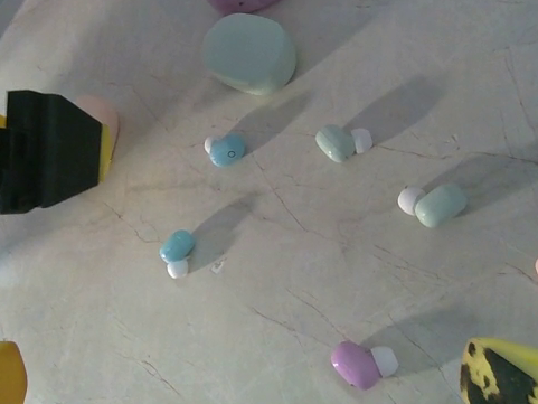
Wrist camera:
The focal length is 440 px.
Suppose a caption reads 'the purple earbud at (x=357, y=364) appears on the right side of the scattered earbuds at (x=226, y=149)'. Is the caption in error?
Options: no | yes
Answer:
no
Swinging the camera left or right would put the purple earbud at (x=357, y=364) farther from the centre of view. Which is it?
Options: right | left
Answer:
left
